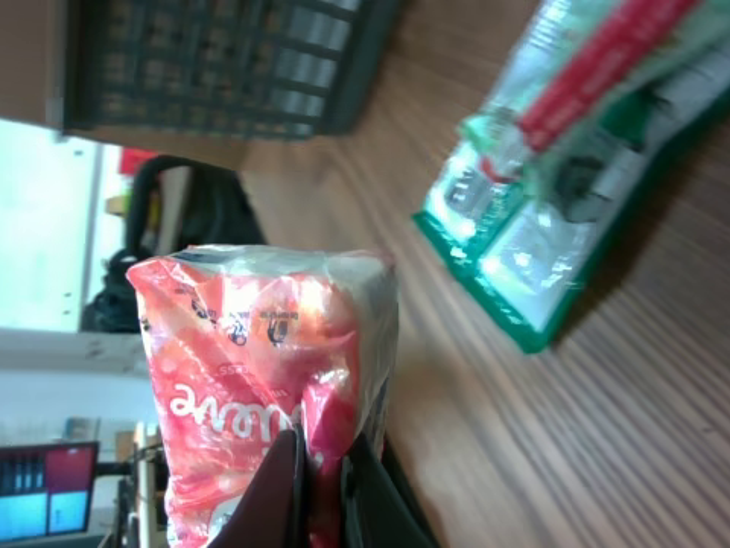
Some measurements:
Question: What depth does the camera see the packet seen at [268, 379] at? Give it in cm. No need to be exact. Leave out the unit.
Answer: 9

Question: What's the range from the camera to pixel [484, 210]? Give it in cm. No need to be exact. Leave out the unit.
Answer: 33

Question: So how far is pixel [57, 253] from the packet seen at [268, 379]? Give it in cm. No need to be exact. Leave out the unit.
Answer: 293

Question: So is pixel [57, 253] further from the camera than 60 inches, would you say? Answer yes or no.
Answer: Yes

